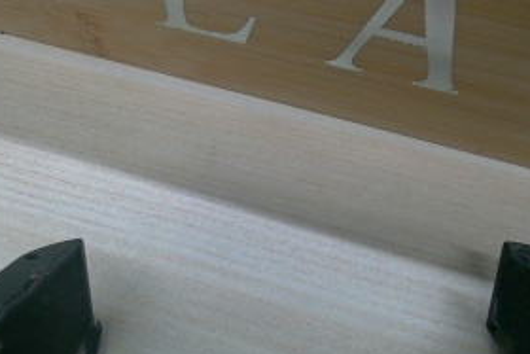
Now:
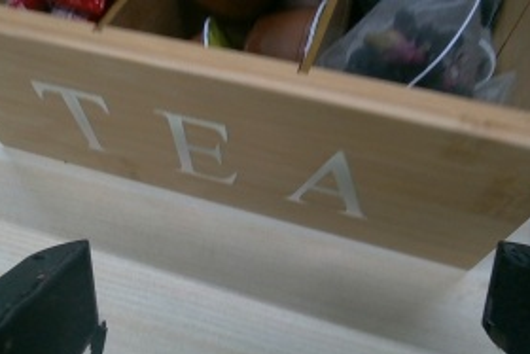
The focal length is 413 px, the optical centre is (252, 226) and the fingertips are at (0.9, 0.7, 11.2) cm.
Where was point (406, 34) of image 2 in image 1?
out of view
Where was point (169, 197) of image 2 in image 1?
[149, 80]
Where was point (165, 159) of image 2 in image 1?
[144, 6]
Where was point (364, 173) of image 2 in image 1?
out of view
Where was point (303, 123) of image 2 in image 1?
out of view
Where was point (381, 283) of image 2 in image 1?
[469, 199]
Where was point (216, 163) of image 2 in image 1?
[222, 8]
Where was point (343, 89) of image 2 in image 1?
out of view
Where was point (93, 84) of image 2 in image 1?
out of view
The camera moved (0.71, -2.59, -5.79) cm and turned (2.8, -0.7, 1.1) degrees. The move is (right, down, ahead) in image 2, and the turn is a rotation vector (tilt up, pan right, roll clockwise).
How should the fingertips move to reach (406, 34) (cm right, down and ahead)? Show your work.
In image 1: out of view, so can't triangulate
Depth ≈ 13.2 cm
Right of the camera = (x − centre x) × depth / focal length = (406 − 252) × 13.2 / 413 = 4.9 cm
Down from the camera = (y − centre y) × depth / focal length = (34 − 226) × 13.2 / 413 = -6.1 cm
From the fingertips = (right, down, depth) − fingertips = (4.9, -6.1, 13.2) − (0.9, 0.7, 11.2) = (4.0, -6.8, 2.0) cm
Between the fingers? no
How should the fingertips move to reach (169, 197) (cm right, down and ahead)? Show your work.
In image 1: (149, 80)
Lens distortion: small
Without the rotation = (149, 80) rotated by (-2.8, 0.7, -1.1) degrees = (153, 105)
Parallax in y = 105 − 197 = -92 px
Pixels from centre = 105 − 226 = -121 px
Depth = (focal length × move down − pixels from centre × move ahead) / parallax = (413 × (-2.59) − (-121) × (-5.79)) / (-92) = (-1069.67 − 700.59) / (-92) = -1770.26 / (-92) = 19.2 cm
Right of the camera = (x − centre x) × depth / focal length = (169 − 252) × 19.2 / 413 = -3.9 cm
Down from the camera = (y − centre y) × depth / focal length = (197 − 226) × 19.2 / 413 = -1.3 cm
From the fingertips = (right, down, depth) − fingertips = (-3.9, -1.3, 19.2) − (0.9, 0.7, 11.2) = (-4.8, -2.0, 8.0) cm
Between the fingers? no
